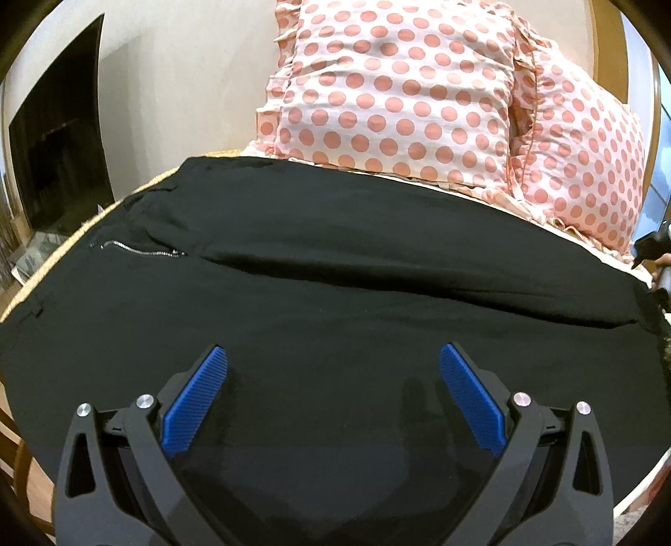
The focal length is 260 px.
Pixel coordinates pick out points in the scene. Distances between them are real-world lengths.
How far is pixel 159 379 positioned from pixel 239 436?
0.058 metres

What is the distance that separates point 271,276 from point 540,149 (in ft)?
1.751

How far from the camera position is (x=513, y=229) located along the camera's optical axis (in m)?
0.263

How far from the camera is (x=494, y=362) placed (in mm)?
137

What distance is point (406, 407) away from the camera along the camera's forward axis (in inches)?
4.60

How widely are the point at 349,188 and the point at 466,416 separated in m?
0.278

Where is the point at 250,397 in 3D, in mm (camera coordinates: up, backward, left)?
(-61, -116, 42)

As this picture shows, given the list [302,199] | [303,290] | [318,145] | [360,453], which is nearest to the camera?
[360,453]

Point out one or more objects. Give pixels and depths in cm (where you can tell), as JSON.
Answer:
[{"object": "dark TV screen", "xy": [59, 147]}, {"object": "silver zipper", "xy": [138, 252], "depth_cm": 19.6}]

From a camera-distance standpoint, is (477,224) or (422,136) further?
(422,136)

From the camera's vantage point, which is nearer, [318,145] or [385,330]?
[385,330]

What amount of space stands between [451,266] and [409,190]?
159mm

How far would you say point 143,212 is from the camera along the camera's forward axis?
0.827 ft

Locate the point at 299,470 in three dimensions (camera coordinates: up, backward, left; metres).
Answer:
(-0.086, -0.090, 0.015)

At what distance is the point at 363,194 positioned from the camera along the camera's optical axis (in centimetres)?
29.2

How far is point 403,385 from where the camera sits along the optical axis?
0.417 ft

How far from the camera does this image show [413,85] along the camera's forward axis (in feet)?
1.053

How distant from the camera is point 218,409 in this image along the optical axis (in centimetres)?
10.8
